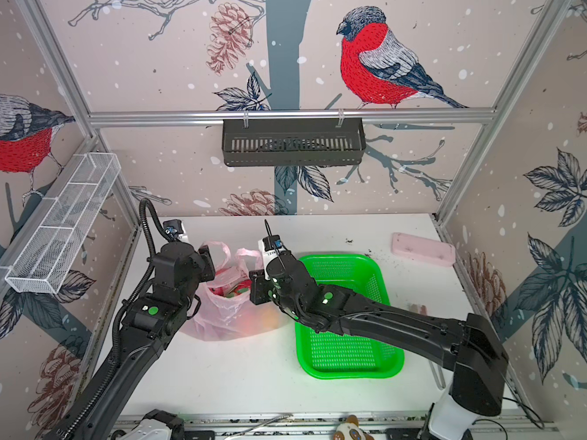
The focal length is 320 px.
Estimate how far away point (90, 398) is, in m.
0.43
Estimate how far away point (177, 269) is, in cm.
54.2
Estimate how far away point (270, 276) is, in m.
0.59
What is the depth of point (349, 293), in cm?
57.7
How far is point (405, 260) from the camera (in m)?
1.12
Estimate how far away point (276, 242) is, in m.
0.67
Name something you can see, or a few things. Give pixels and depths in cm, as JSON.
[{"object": "pink rectangular box", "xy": [430, 250], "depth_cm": 110.8}]
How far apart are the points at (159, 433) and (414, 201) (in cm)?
112.6
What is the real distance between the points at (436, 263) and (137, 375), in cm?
97.3
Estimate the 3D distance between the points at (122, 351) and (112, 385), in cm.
4.8
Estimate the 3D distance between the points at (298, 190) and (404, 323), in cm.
78.9
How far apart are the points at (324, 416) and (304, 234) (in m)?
0.61
